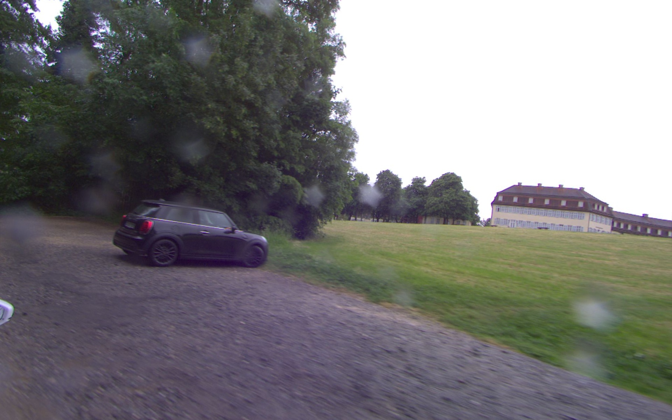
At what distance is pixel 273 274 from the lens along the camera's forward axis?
9.10 metres

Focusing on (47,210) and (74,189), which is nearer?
(47,210)

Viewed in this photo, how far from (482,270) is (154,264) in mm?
10925

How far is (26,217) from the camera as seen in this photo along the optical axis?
1354 cm

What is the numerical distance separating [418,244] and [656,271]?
38.1 feet

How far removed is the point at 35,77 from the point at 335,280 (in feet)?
54.5

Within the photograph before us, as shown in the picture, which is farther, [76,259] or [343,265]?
[343,265]

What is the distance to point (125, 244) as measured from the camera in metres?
7.56

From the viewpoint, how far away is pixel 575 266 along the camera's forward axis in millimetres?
16025

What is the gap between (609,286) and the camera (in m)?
12.0

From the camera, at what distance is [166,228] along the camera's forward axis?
759 cm

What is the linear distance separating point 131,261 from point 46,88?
13.0 meters

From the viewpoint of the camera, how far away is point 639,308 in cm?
899

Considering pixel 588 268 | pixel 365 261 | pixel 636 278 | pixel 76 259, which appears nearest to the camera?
pixel 76 259

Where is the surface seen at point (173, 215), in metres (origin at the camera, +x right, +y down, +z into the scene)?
(-4.25, -0.10, 8.96)

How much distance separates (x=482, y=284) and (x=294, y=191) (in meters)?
10.8

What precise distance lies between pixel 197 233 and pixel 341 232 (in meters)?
22.6

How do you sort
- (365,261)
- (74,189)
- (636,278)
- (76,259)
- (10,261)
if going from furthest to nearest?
(74,189)
(636,278)
(365,261)
(76,259)
(10,261)

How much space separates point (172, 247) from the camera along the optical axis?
25.9ft

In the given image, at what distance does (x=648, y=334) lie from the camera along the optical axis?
6.67m

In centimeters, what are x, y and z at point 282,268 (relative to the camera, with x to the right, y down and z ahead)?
(-152, 133, 967)

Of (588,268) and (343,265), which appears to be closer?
(343,265)

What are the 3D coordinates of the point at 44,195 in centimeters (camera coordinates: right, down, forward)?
(-1269, -102, 1497)
